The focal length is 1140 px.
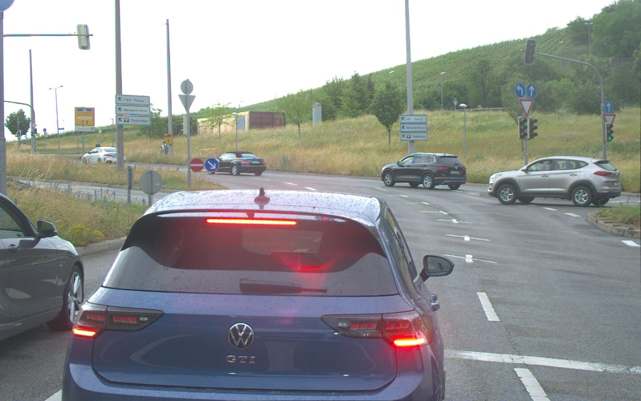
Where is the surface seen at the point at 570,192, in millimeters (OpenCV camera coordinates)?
(8369, -125, 38023)

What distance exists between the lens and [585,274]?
720 inches

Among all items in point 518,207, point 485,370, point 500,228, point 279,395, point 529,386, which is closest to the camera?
point 279,395

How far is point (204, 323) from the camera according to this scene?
470 centimetres

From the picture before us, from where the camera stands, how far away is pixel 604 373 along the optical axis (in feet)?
31.0

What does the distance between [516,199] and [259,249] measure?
34.9 m

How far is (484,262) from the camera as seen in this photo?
1989 centimetres

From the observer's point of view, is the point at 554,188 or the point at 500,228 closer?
the point at 500,228

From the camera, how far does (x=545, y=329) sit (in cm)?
1215

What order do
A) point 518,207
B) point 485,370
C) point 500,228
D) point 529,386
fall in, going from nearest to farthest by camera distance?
point 529,386
point 485,370
point 500,228
point 518,207

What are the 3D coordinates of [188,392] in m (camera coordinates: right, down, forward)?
(-0.54, 0.80, 4.72)

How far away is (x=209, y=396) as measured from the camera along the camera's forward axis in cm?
469

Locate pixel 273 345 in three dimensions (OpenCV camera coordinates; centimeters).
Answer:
(-18, 60, 467)

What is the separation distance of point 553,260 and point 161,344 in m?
16.7

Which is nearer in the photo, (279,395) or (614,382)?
(279,395)

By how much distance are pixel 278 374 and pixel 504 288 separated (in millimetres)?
11879

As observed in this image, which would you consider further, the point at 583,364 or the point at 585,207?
the point at 585,207

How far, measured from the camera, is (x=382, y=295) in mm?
4661

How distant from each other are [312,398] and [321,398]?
36 mm

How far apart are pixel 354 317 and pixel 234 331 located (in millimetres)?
496

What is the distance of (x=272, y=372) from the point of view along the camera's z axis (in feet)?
15.3

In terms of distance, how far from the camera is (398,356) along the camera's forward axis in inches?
187

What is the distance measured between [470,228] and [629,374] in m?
19.0
